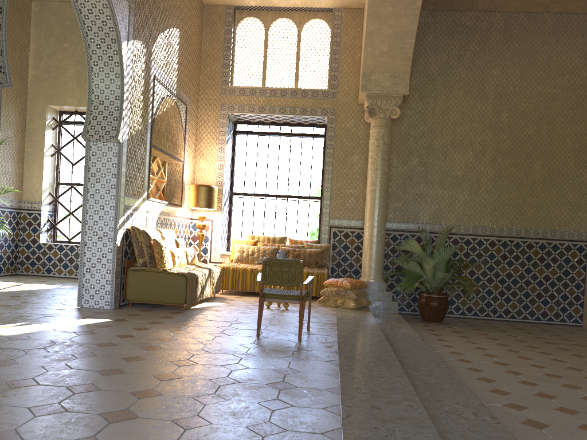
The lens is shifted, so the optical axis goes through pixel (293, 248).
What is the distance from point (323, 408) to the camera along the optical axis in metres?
4.58

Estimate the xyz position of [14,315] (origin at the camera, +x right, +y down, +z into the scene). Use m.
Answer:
(-4.54, 1.10, 8.25)

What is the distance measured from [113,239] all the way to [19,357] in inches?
157

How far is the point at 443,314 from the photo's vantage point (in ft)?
40.8

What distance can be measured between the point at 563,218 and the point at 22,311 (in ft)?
42.7

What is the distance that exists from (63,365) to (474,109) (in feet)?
40.1

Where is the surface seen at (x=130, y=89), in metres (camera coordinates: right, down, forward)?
(-3.11, -3.05, 9.72)

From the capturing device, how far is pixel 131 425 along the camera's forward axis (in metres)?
3.90

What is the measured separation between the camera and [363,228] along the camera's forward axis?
14.0 metres

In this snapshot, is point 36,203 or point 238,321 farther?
point 36,203

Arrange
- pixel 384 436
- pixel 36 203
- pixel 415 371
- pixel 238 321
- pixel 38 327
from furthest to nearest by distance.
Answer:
pixel 36 203
pixel 238 321
pixel 38 327
pixel 415 371
pixel 384 436

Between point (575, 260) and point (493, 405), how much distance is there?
9.16m

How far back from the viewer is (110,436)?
367cm

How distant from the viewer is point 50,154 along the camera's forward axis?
49.4ft

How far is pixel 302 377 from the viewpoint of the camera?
558cm

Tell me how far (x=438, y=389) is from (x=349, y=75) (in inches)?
404

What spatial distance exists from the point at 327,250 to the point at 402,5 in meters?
6.19

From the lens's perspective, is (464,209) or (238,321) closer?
(238,321)

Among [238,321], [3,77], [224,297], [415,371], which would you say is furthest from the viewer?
[224,297]

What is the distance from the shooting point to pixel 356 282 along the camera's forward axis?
1191cm

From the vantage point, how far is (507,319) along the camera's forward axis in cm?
1377

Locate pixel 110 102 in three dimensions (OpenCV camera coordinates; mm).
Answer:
(-3378, -2693, 9390)

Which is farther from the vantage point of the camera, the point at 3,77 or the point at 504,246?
the point at 504,246
